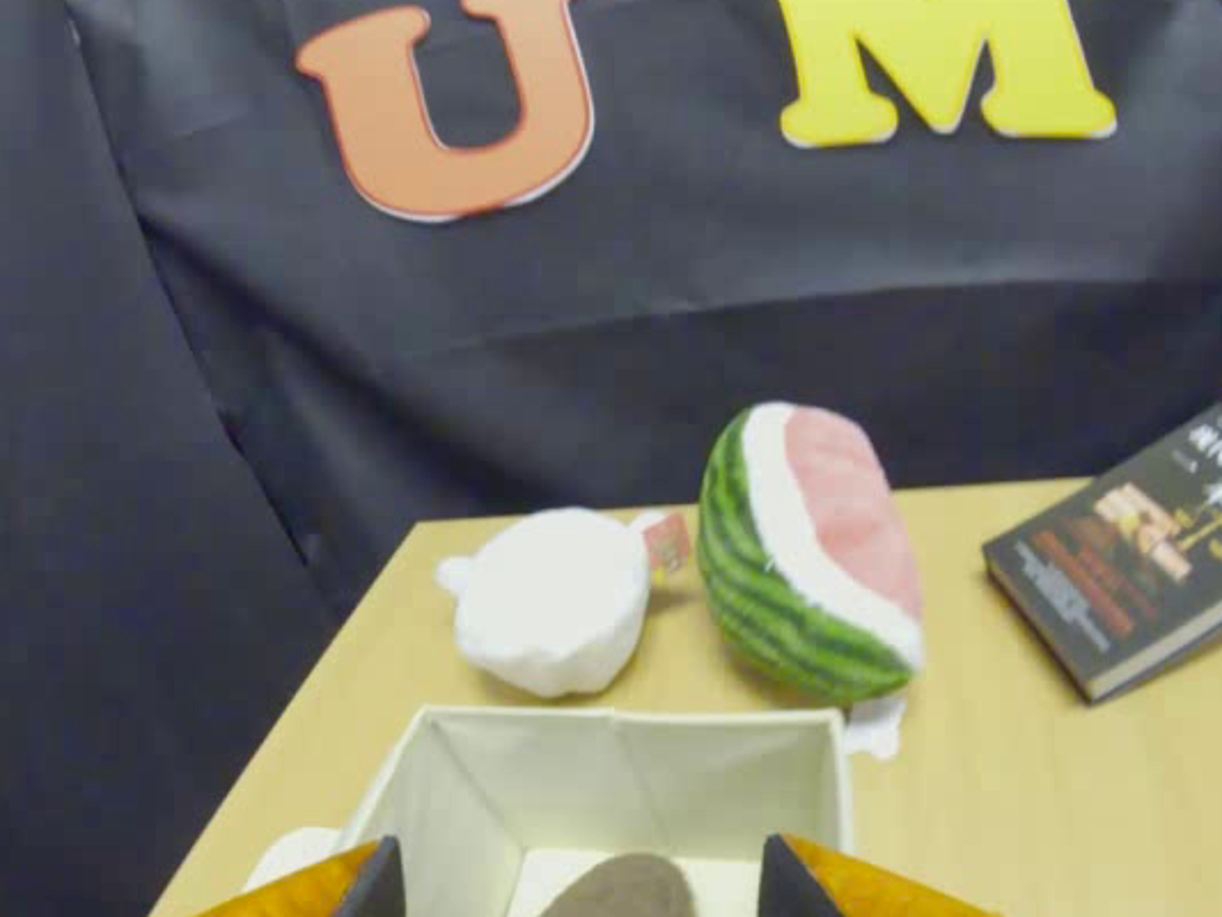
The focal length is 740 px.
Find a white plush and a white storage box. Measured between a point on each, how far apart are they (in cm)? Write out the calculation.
White plush: at (551, 588), depth: about 49.1 cm
White storage box: at (521, 794), depth: about 36.0 cm
Difference across the image: about 11.3 cm
Depth difference = 49.1 - 36.0 = 13.1 cm
Total distance = sqrt(difference across the image^2 + depth difference^2) = sqrt(11.3^2 + 13.1^2) = 17.3 cm
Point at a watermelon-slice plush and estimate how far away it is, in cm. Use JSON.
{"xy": [808, 553], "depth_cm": 44.0}
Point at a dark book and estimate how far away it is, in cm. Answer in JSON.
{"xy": [1184, 535], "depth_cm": 40.8}
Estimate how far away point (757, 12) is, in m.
0.53
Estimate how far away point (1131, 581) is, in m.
0.42
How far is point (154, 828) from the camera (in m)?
0.77
